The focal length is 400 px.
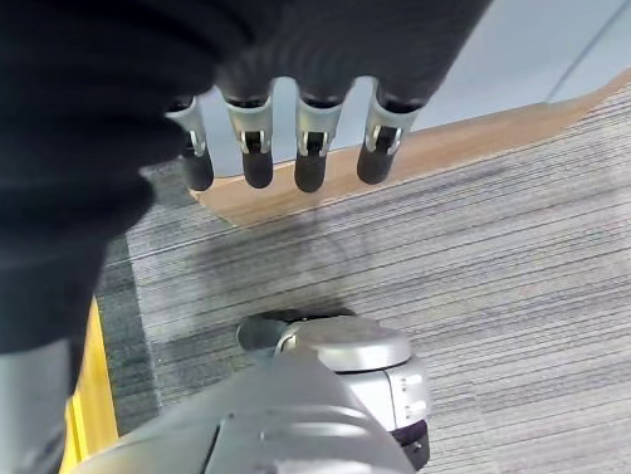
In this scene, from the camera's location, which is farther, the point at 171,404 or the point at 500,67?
the point at 171,404

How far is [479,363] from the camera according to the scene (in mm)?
597

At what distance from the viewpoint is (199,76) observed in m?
0.067

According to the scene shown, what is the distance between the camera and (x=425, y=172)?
0.628 metres

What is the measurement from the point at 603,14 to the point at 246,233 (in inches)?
18.49

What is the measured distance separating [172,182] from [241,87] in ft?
1.869

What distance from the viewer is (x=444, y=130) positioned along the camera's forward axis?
0.457 m

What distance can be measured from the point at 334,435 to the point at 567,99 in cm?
44.9

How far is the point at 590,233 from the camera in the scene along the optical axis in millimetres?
613

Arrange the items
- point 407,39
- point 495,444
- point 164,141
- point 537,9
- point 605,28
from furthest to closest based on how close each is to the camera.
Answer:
point 495,444 → point 605,28 → point 537,9 → point 407,39 → point 164,141

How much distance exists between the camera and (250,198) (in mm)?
502

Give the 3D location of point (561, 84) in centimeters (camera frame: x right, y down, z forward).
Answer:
(21.9, -13.7, 39.0)

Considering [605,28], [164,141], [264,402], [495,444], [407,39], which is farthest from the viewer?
[495,444]

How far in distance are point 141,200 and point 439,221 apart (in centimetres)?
60.0

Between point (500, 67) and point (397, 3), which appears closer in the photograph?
point (397, 3)

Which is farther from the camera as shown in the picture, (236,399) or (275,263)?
(275,263)

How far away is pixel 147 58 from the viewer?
55mm

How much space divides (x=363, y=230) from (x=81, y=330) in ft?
1.874

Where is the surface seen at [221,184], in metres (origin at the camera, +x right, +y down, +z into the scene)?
(-0.105, -0.059, 0.436)

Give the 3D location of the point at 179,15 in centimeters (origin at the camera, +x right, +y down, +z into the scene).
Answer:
(-2.0, -3.2, 5.6)

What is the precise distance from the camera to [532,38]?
0.930 ft

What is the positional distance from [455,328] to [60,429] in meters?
0.595

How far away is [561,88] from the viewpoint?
0.405 m
